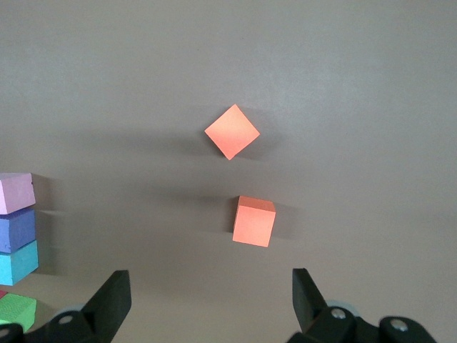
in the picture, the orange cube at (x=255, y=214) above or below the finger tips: above
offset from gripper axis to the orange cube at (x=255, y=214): right: 5 cm, then down: 4 cm
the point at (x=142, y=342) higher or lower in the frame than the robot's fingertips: lower
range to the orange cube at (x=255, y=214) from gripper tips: 28 cm
